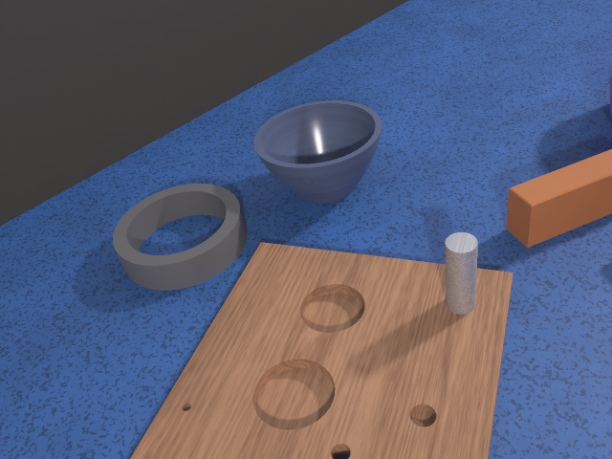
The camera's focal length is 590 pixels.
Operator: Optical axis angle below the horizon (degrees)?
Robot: 38
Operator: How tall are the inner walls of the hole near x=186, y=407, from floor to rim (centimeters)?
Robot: 0.3
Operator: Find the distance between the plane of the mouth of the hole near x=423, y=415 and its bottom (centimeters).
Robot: 0.5
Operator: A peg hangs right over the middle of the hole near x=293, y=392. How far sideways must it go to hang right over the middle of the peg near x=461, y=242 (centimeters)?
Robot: 11.3
